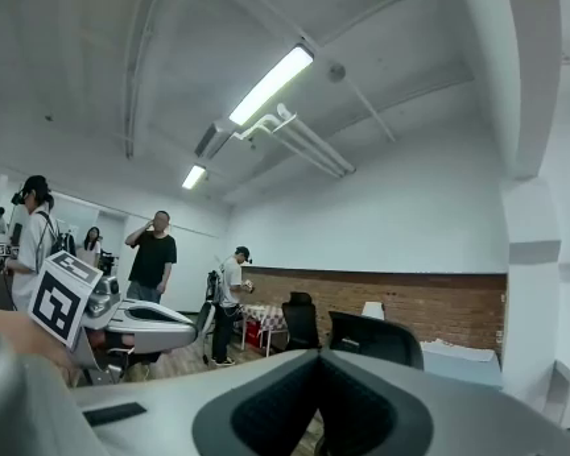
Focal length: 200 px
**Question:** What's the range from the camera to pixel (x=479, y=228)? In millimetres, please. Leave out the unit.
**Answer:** 1104

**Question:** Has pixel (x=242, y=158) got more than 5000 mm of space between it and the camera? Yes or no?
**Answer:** No.

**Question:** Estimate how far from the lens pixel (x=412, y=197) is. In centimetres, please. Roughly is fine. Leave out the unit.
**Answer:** 165

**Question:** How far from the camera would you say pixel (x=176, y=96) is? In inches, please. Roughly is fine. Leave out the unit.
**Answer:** 88

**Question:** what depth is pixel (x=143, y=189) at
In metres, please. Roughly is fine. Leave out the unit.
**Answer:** 3.99

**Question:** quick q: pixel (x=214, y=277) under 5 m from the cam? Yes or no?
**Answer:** Yes.

